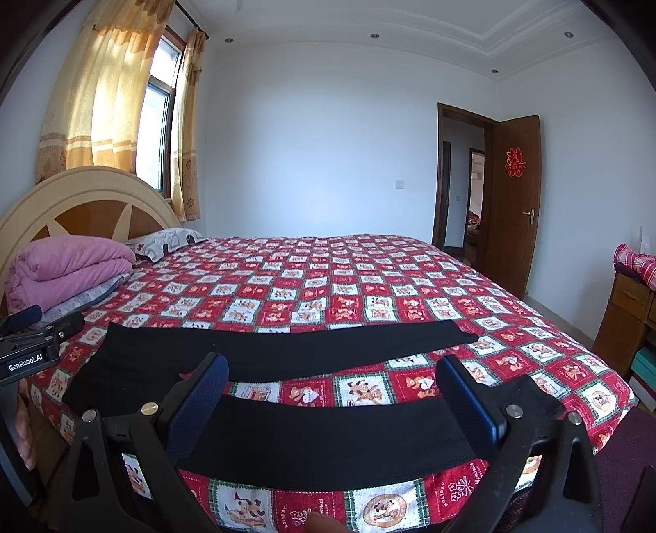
**Please tell me the depth of the bed at pixel (369, 279) as seen from the camera. In m, please. A rough figure will do.**
0.9 m

**Let me know the depth of the point at (537, 371). In m, please. A rough figure will do.**
0.3 m

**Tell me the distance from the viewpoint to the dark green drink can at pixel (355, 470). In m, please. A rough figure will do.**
Can't see any dark green drink can

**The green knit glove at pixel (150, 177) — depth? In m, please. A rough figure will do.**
Not in this picture

